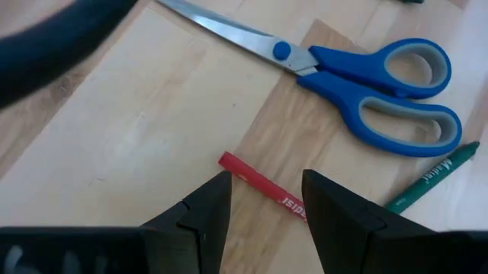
(1) Is the gripper going to be short of the red crayon at (263, 187) even after moving 40 mm in the direction it points? True or false?
Solution: False.
(2) The red crayon at (263, 187): lateral and vertical shift needed to align the TCP? [millimeters]
Solution: 1 mm to the left / 12 mm down.
